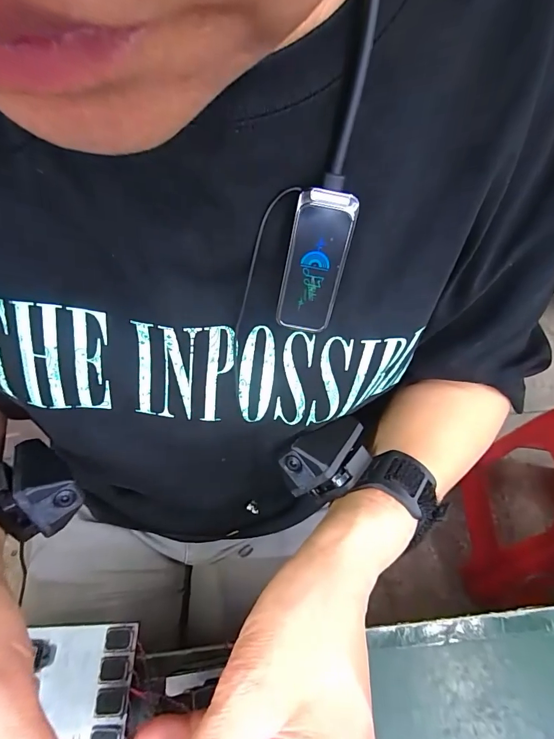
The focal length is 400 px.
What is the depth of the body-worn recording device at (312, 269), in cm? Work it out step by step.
Endpoints: (331, 190), (302, 331)
Actual size ~ 6.7 cm
Apparent size = sqrt((331 - 302)**2 + (331 - 190)**2) = 144 px
Depth = focal length * actual size / apparent size = 400 * 6.7 / 144 = 18.6 cm
